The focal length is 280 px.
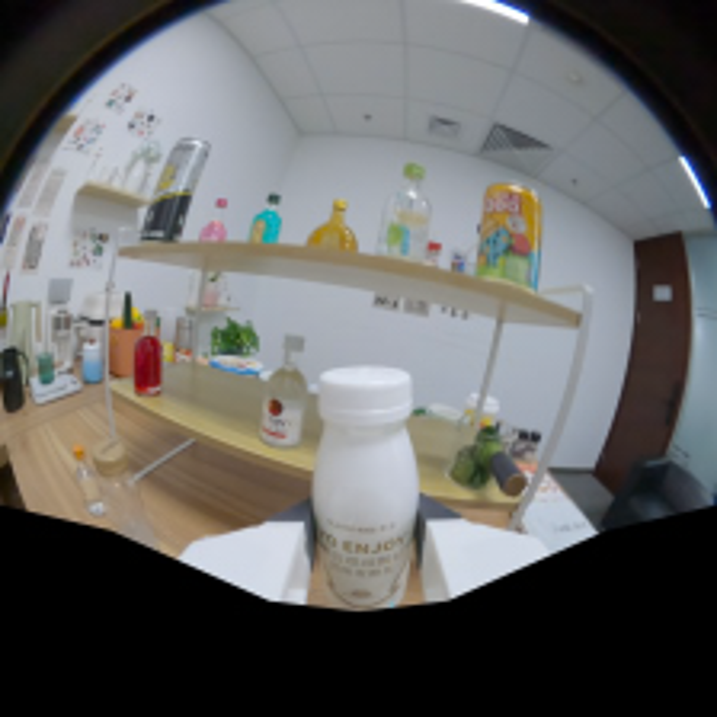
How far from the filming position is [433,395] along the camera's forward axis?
2.046 m

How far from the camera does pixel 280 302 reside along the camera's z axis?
2.089 metres

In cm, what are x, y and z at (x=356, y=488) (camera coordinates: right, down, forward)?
(-0.1, 4.4, 9.0)

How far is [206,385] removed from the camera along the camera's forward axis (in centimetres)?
34.4

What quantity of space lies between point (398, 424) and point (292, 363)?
0.511ft

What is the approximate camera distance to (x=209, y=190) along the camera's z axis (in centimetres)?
115.9

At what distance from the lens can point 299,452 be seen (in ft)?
0.770

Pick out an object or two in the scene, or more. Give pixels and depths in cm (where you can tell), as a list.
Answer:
- two-level wooden shelf (321,264): 19.3 cm
- colourful carton (504,232): 17.4 cm
- red bottle (148,360): 24.6 cm
- plant (235,337): 139.9 cm
- clear bottle (286,401)
- white plastic bottle (366,481): 9.0 cm

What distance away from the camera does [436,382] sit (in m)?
2.028

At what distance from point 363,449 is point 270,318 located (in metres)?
2.175

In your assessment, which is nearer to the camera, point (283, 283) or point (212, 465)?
point (212, 465)

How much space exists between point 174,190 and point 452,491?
412 mm

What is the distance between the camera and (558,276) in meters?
1.775

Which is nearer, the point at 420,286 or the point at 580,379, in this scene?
the point at 420,286

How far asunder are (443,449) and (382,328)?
5.773 feet

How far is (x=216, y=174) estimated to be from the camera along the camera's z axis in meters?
1.149

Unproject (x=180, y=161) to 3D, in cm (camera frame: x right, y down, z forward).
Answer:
(-20.0, -22.4, 19.9)

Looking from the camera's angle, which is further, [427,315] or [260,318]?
[260,318]
